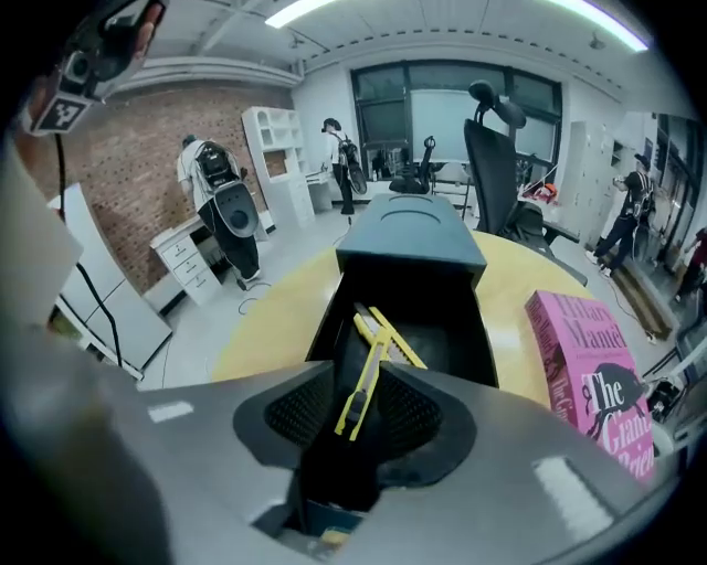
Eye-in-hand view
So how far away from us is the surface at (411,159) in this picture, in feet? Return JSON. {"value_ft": 8.0}
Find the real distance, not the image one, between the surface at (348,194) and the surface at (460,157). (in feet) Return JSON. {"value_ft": 6.5}
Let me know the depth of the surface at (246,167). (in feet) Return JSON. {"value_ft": 6.3}
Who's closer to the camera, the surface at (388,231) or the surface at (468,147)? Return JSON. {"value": "surface at (388,231)"}
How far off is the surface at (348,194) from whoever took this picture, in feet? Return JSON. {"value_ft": 8.0}
